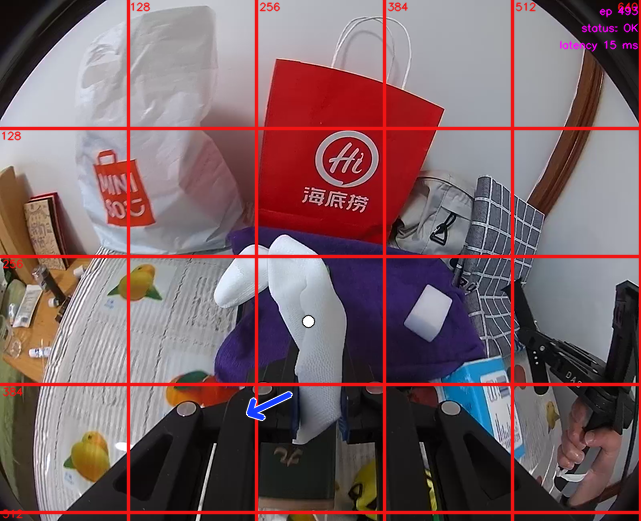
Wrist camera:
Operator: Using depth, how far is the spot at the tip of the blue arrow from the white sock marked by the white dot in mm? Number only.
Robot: 45
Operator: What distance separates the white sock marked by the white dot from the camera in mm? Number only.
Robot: 98
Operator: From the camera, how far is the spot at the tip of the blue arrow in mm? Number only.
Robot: 63
